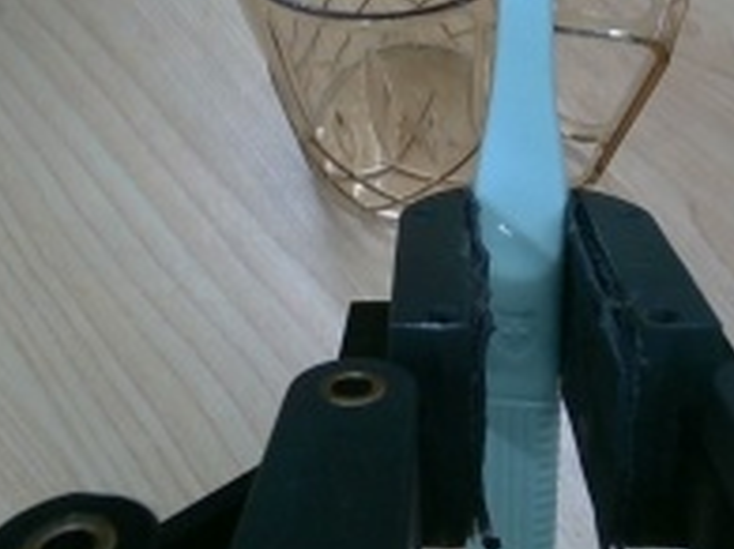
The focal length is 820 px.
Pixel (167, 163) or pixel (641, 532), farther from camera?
pixel (167, 163)

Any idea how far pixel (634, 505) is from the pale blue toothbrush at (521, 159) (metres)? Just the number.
0.042

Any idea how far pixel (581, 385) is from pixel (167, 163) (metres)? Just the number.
0.202

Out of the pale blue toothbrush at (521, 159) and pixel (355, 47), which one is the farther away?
pixel (355, 47)

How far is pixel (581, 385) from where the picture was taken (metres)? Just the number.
0.091

